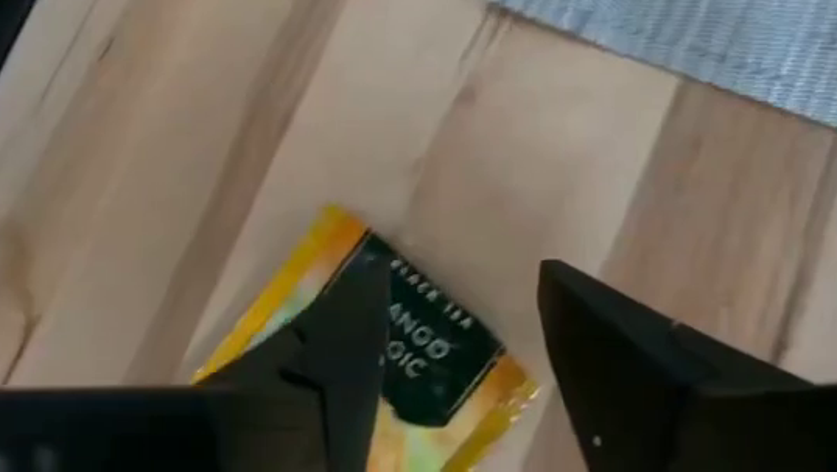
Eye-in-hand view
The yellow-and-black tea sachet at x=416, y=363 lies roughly 2.5 centimeters from the fingertips.
